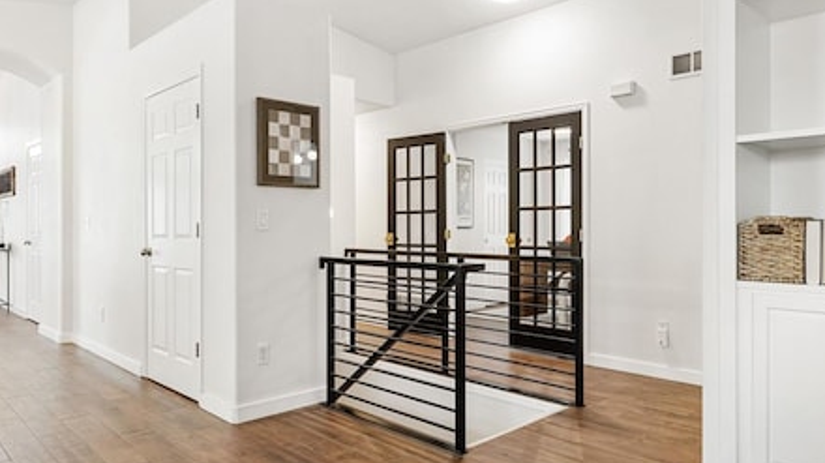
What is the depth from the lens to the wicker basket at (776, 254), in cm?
236.3
